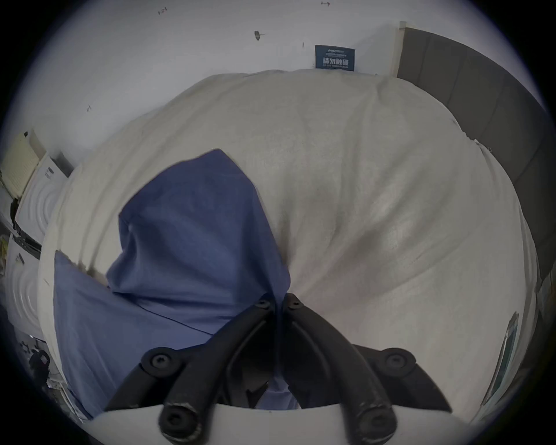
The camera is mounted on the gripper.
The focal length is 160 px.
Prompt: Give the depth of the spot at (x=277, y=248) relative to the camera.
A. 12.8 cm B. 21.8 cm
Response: A

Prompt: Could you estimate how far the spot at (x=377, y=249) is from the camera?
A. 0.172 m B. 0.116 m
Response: B

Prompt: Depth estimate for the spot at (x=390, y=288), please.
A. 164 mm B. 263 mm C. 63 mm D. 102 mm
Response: D

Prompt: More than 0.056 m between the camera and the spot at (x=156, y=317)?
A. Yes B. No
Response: A

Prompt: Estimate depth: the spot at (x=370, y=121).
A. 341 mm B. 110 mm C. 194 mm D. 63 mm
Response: C

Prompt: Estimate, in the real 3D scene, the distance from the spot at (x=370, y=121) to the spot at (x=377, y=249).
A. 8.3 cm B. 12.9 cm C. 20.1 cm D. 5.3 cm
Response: C

